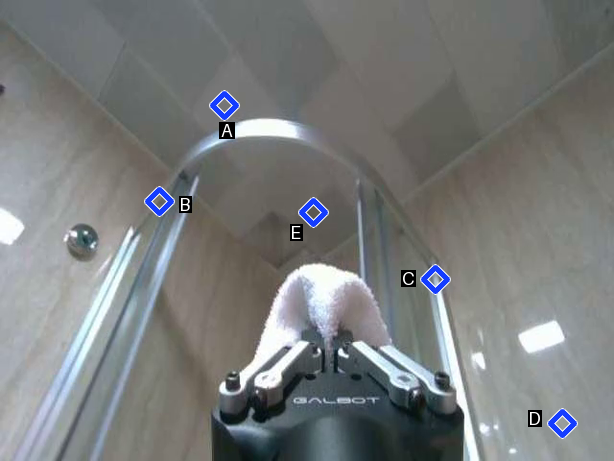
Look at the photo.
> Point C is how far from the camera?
1.2 m
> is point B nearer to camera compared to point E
Yes
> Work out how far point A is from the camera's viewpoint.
1.3 m
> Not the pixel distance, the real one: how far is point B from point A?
0.4 m
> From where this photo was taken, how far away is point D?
0.8 m
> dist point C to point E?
0.7 m
